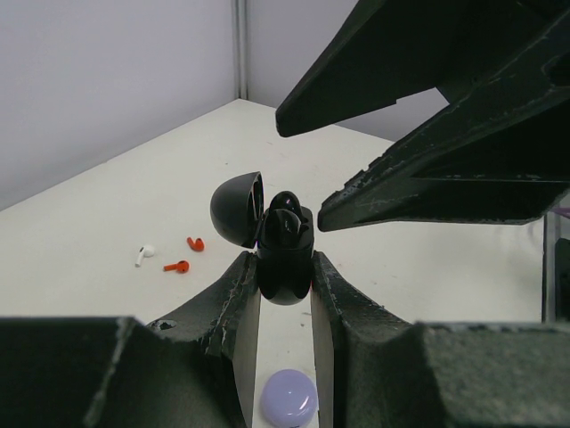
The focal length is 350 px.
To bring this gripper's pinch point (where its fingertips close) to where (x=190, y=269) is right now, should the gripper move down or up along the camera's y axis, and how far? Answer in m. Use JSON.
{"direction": "down", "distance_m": 0.048}

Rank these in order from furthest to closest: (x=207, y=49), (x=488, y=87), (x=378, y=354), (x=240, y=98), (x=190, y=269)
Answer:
(x=240, y=98)
(x=207, y=49)
(x=190, y=269)
(x=488, y=87)
(x=378, y=354)

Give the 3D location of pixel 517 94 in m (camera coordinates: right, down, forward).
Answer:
(0.057, -0.030, 0.084)

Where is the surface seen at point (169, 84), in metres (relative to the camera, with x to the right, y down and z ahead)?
(-0.240, -0.276, 0.720)

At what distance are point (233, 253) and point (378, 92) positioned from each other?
34.7 cm

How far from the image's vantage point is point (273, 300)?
0.128 meters

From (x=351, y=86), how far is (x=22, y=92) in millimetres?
555

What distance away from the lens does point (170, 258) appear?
1.486 ft

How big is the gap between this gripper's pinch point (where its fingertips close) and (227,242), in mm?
341

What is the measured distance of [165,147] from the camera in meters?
0.684

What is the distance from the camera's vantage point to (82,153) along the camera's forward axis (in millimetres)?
611

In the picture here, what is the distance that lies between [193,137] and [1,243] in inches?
14.93

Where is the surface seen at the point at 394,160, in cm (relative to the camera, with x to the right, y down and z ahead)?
(3.3, -1.7, 10.5)

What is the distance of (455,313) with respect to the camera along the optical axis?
406 millimetres

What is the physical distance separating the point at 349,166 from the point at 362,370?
63.0 centimetres

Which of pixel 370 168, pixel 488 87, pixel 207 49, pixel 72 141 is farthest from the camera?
pixel 207 49

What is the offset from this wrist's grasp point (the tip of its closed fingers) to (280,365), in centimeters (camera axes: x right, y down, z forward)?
(-0.4, 12.9, 19.8)

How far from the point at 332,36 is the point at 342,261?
1.730 feet

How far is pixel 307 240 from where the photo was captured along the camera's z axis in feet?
0.406

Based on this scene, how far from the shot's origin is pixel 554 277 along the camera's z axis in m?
0.456

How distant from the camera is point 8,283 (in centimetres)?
40.9

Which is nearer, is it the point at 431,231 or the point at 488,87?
the point at 488,87

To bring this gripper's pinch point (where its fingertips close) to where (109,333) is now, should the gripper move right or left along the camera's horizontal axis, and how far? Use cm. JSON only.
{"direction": "left", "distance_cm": 1.7}

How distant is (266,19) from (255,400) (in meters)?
0.790

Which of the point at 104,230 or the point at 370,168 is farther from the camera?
the point at 104,230

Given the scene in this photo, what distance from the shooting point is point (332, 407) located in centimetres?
7.1

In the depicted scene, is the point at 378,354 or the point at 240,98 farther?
the point at 240,98
